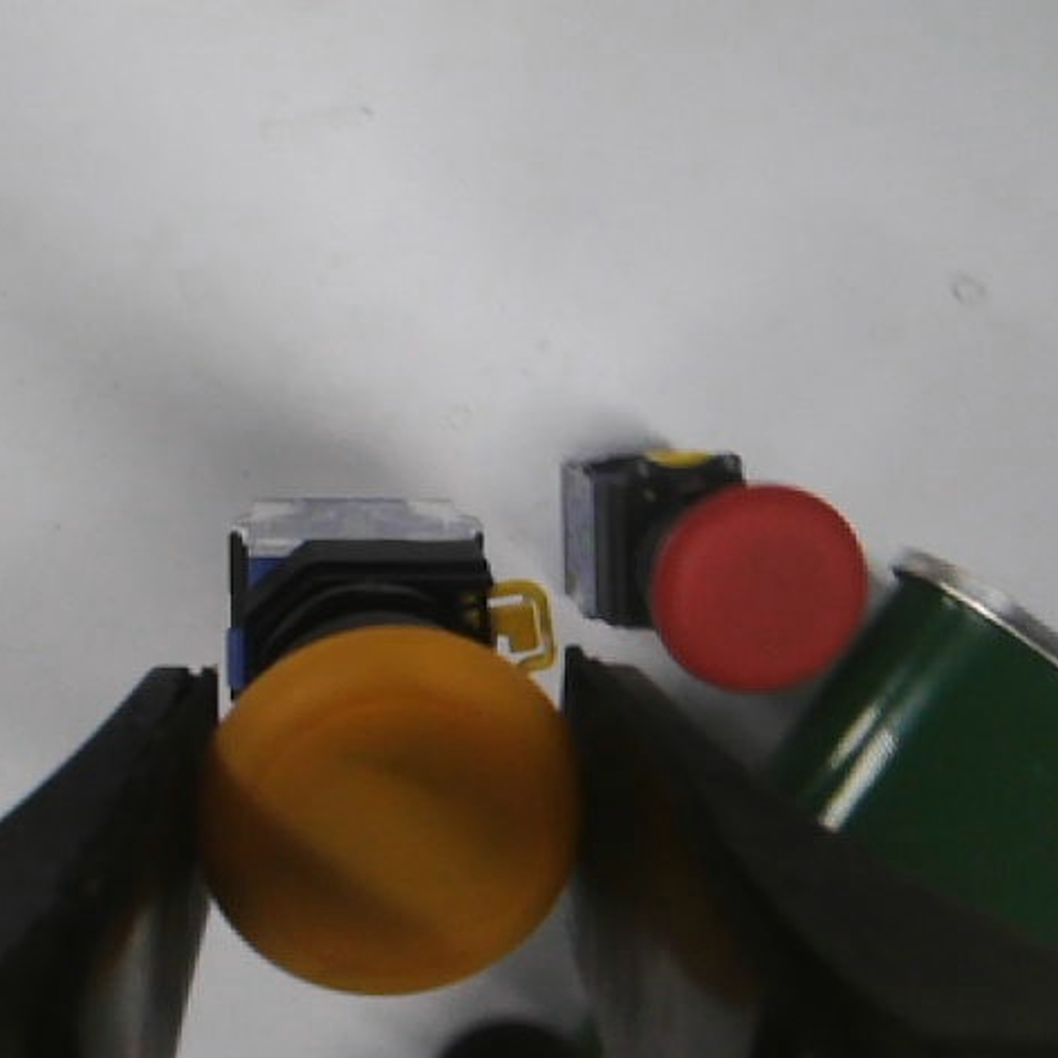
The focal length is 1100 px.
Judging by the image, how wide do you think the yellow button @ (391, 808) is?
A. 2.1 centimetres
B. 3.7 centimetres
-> B.
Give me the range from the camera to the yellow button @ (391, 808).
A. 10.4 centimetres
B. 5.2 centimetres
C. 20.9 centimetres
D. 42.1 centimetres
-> A.
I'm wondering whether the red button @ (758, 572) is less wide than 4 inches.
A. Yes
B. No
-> A.
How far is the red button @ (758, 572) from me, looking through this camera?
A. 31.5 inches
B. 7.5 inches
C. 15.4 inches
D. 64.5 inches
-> B.
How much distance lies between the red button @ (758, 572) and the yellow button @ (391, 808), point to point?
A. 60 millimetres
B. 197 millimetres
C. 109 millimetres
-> C.
